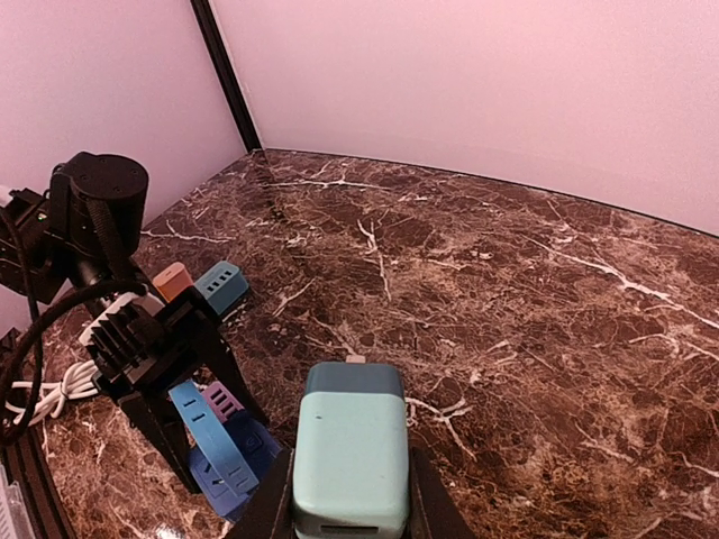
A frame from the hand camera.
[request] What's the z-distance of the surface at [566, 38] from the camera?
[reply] 14.7 inches
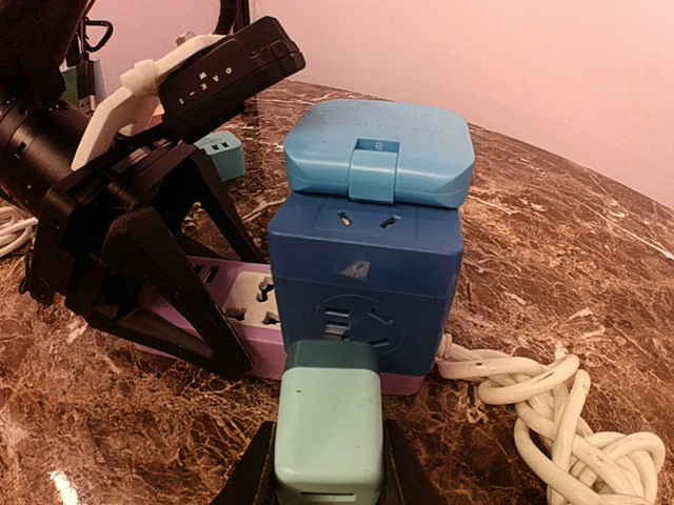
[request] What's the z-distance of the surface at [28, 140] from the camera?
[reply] 4.5 inches
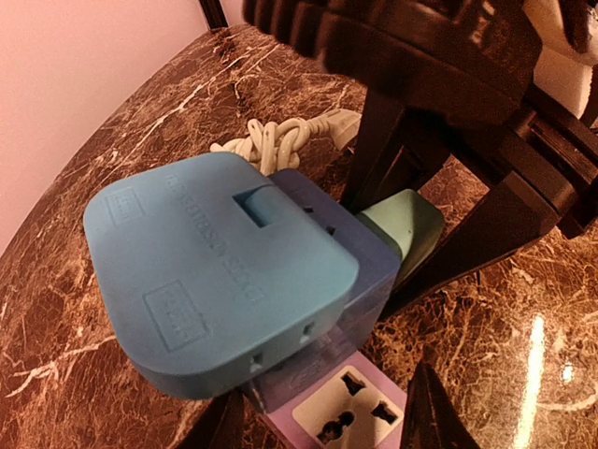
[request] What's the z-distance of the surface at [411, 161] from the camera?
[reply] 5.3 inches
